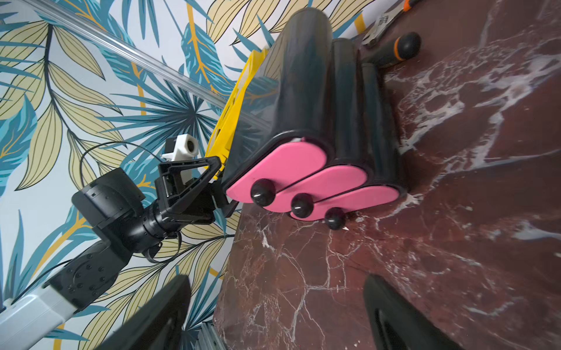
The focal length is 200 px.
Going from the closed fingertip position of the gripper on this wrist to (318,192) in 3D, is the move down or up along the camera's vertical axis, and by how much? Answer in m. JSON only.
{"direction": "up", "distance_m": 0.028}

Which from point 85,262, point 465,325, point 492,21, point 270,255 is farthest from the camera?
point 270,255

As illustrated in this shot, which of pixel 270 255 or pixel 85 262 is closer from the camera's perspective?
pixel 85 262

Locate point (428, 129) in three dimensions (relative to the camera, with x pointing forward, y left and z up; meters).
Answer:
(0.248, -0.193, 0.051)

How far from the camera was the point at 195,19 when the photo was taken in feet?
1.730

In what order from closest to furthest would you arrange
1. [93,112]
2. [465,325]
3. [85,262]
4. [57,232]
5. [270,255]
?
1. [465,325]
2. [85,262]
3. [270,255]
4. [57,232]
5. [93,112]

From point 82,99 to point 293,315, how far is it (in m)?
0.792

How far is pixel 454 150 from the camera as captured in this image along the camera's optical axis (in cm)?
21.6

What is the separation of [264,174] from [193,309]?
0.670 m

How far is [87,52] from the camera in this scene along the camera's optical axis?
616mm

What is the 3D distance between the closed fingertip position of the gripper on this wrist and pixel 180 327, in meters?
0.045

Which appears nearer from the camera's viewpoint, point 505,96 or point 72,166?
point 505,96

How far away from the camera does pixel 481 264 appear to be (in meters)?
0.169

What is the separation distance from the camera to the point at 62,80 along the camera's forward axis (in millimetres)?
574

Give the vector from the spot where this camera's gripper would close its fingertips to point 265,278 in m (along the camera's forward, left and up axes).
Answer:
(0.348, 0.024, -0.173)

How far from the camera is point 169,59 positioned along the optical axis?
0.678 metres

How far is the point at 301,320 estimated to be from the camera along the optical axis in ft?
1.040

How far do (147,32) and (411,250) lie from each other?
816mm

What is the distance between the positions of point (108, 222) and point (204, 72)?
571mm

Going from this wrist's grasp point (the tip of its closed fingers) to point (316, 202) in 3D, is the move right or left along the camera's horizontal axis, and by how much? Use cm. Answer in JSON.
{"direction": "right", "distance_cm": 5.3}

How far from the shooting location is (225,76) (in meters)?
0.685

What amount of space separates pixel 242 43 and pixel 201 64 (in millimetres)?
194

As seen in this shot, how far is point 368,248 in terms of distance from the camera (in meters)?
0.262

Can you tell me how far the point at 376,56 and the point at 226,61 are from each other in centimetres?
46.7

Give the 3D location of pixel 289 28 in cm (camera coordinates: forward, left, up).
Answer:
(24.9, -1.8, 17.0)

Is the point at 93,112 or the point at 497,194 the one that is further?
the point at 93,112

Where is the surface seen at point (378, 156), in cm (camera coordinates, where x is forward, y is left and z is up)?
(20.5, -10.7, 1.5)
